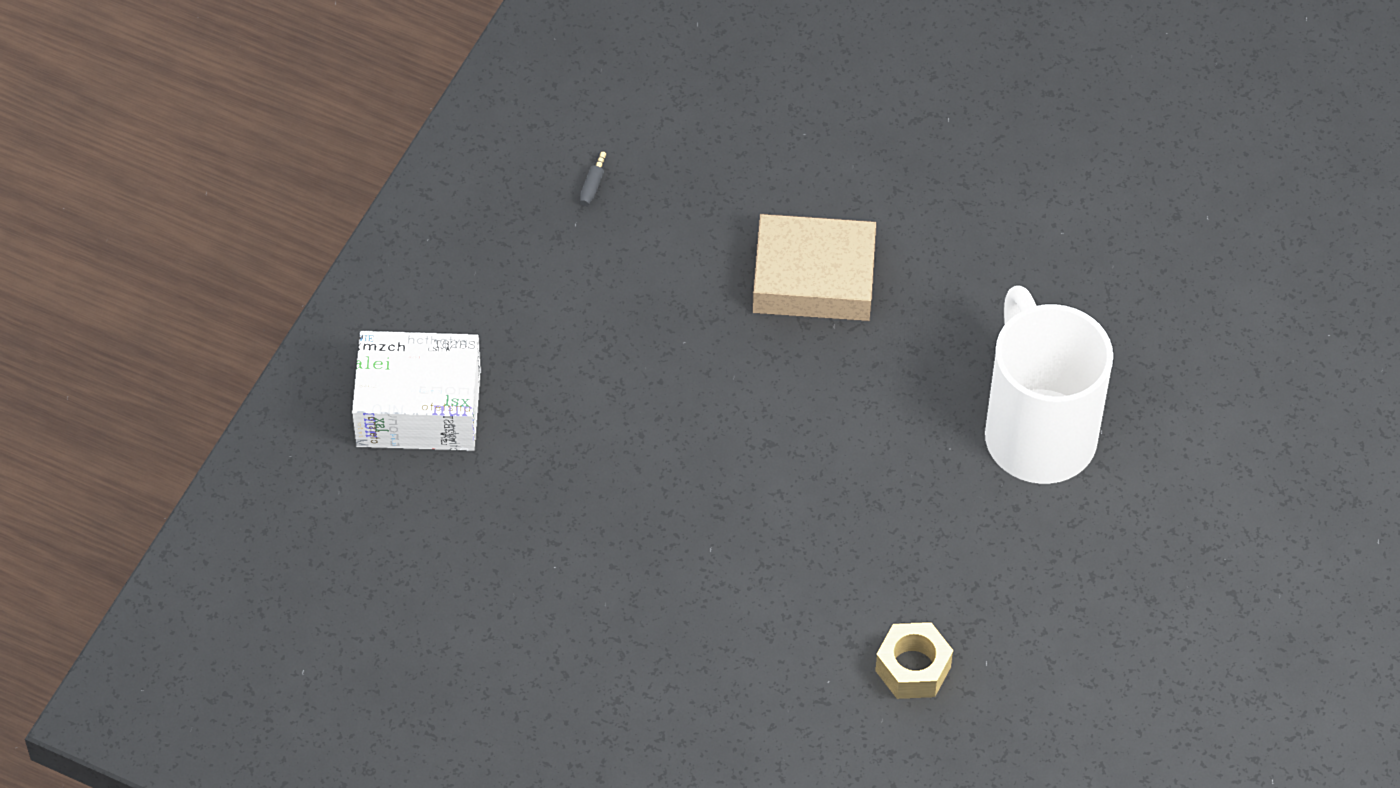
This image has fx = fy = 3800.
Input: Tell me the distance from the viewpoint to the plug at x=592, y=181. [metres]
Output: 2.41
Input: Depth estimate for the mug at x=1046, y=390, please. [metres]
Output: 2.33
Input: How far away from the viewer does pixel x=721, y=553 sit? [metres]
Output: 2.27
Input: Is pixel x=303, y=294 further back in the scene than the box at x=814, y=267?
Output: Yes
